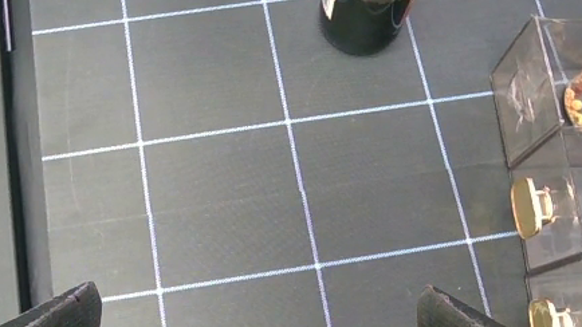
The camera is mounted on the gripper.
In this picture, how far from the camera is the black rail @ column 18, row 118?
38.6 centimetres from the camera.

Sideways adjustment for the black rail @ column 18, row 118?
About 18.2 centimetres left, I think.

